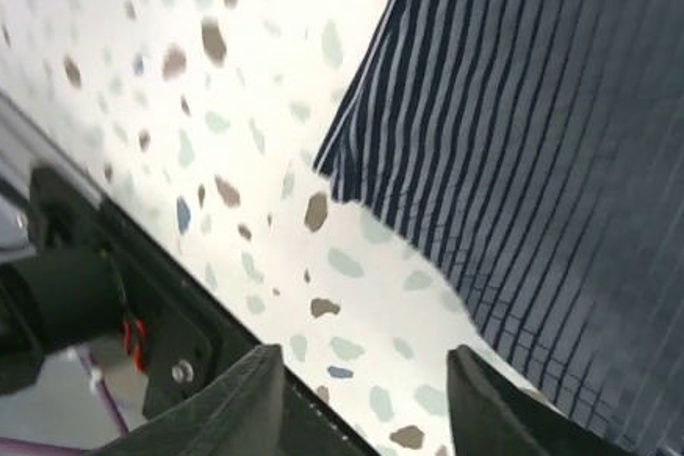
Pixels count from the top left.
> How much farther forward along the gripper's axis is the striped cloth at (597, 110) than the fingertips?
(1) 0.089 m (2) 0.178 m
1
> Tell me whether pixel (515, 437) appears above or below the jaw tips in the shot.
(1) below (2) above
1
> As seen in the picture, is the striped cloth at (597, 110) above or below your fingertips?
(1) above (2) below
1
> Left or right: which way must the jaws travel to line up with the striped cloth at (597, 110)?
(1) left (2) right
2
